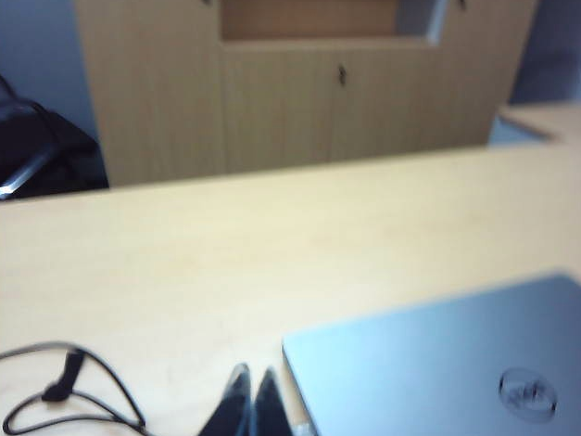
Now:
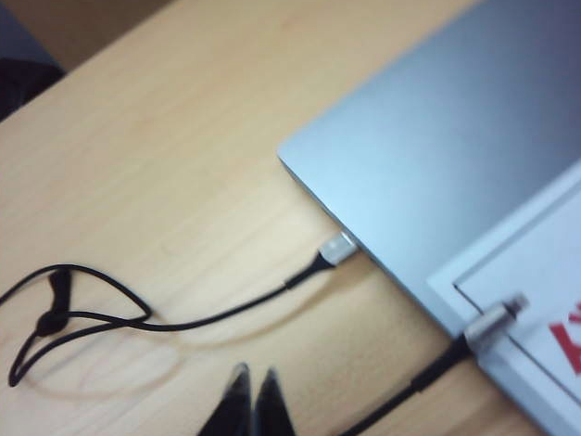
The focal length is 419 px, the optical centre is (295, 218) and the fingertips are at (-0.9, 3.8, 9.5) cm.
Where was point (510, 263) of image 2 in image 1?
out of view
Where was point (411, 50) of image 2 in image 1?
[410, 309]
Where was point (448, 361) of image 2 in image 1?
out of view
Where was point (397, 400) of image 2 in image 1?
out of view
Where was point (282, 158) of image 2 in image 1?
[283, 344]
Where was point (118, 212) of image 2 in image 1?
[138, 324]
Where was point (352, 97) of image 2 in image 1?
[352, 322]
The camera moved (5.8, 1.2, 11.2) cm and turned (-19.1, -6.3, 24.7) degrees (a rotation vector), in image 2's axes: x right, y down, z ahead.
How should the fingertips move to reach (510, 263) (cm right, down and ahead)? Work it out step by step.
In image 1: out of view, so can't triangulate
Depth ≈ 16.9 cm
Right of the camera = (x − centre x) × depth ÷ focal length = (510 − 295) × 16.9 ÷ 419 = 8.7 cm
Down from the camera = (y − centre y) × depth ÷ focal length = (263 − 218) × 16.9 ÷ 419 = 1.8 cm
From the fingertips = (right, down, depth) − fingertips = (8.7, 1.8, 16.9) − (-0.9, 3.8, 9.5) = (9.6, -2.0, 7.4) cm
Between the fingers? no
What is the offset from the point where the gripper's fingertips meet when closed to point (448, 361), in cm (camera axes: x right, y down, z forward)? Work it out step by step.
In image 1: out of view, so can't triangulate
Depth ≈ 15.5 cm
Right of the camera = (x − centre x) × depth ÷ focal length = (448 − 295) × 15.5 ÷ 419 = 5.7 cm
Down from the camera = (y − centre y) × depth ÷ focal length = (361 − 218) × 15.5 ÷ 419 = 5.3 cm
From the fingertips = (right, down, depth) − fingertips = (5.7, 5.3, 15.5) − (-0.9, 3.8, 9.5) = (6.6, 1.5, 6.0) cm
Between the fingers? no
